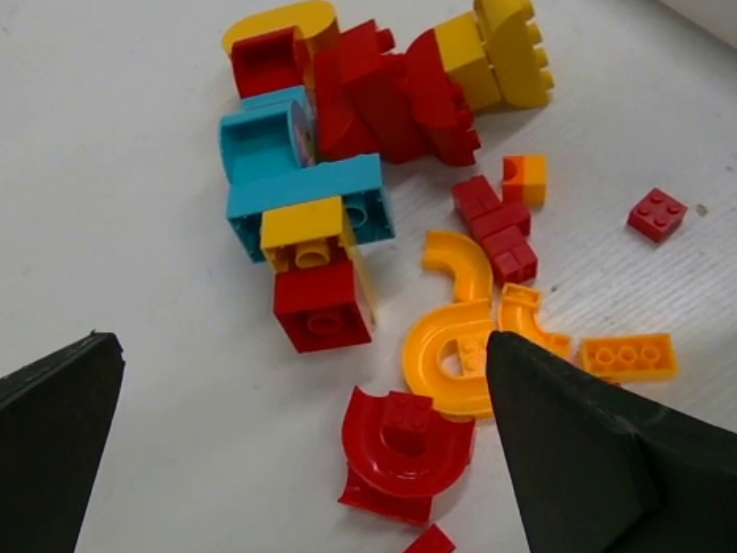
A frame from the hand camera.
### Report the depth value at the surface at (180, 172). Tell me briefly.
Its depth is about 13.4 inches.

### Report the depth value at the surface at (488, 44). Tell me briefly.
Its depth is about 10.8 inches.

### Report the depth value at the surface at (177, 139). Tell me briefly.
Its depth is about 13.9 inches.

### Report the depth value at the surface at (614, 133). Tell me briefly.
Its depth is about 11.6 inches.

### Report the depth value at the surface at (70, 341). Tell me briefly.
Its depth is about 12.0 inches.

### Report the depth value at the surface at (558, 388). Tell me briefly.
Its depth is about 4.2 inches.

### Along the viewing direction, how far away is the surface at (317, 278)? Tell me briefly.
I'd say 9.2 inches.

